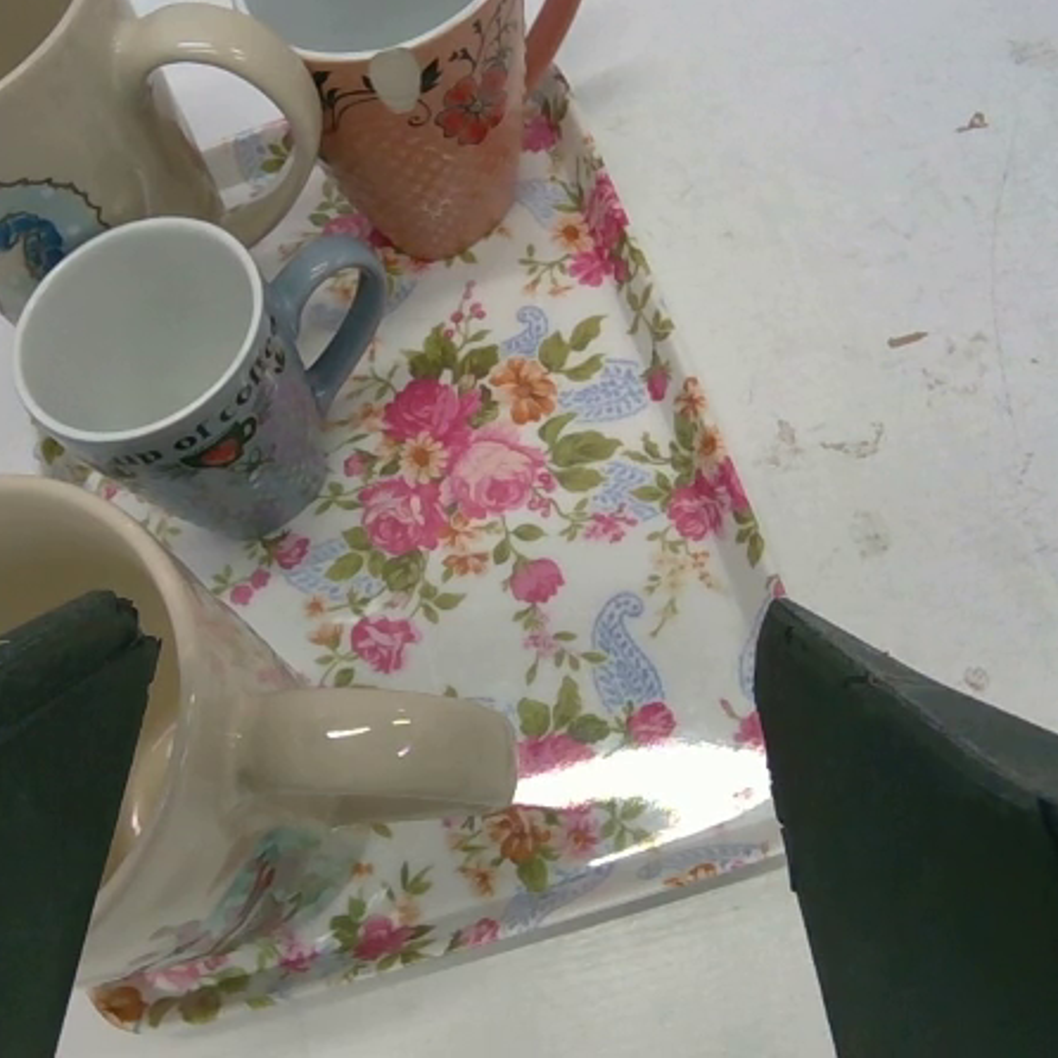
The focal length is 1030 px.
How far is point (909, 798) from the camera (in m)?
0.09
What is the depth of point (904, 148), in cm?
35.6
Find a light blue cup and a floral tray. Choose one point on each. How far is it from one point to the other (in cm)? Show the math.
Light blue cup: at (129, 371), depth ≈ 29.3 cm
Floral tray: at (520, 565), depth ≈ 31.4 cm
Offset across the image ≈ 12.6 cm
Depth offset = 31.4 - 29.3 = 2.1 cm
Total distance = √(offset across the image² + depth offset²) = √(12.6² + 2.1²) = 12.8 cm
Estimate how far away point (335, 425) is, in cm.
34.4
